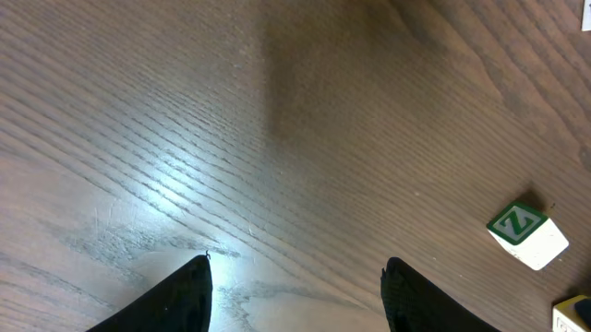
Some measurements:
Would moving the gripper 6.1 cm in its pointing direction leave it still before the whitish block seen at (526,231)? Format: JSON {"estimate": true}
hmm, the whitish block seen at (526,231)... left of my hand or right? Format: JSON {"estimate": "right"}
